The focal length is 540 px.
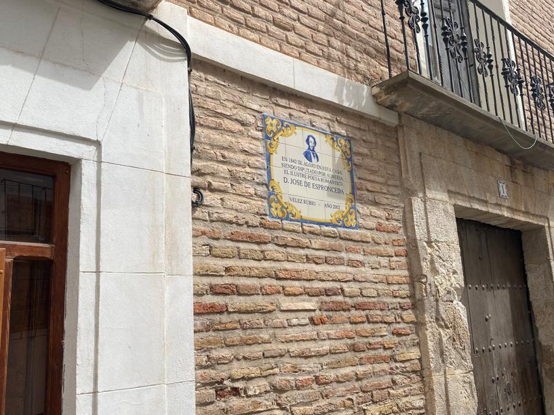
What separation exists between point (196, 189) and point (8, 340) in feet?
3.59

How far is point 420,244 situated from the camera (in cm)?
378

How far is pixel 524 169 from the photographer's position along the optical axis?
5293 mm

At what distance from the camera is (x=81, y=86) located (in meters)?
2.32

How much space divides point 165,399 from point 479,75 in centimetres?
475

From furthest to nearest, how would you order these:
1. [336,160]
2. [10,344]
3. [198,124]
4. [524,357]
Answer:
[524,357] > [336,160] > [198,124] > [10,344]

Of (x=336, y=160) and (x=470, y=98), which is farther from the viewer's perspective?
(x=470, y=98)

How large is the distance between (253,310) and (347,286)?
2.49 ft

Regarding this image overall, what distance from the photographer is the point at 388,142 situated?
391 centimetres

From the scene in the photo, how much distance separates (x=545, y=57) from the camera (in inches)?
247

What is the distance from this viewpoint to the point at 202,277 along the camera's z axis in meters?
2.65

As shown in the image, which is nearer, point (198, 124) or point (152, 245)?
point (152, 245)

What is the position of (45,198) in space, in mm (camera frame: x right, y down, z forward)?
(-975, -39, 2274)

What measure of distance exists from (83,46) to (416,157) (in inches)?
98.8

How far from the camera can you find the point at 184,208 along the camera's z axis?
253 cm

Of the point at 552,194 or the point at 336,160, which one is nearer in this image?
the point at 336,160

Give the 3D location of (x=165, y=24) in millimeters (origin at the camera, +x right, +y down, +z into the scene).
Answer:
(-537, -881, 2642)

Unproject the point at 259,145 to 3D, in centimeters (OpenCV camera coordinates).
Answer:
(-10, -35, 307)

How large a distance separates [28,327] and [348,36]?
9.27 feet

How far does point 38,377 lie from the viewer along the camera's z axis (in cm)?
213

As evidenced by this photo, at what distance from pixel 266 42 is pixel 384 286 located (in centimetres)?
171

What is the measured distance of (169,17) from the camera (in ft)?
8.97

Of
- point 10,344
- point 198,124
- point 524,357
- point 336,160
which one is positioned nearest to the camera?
point 10,344
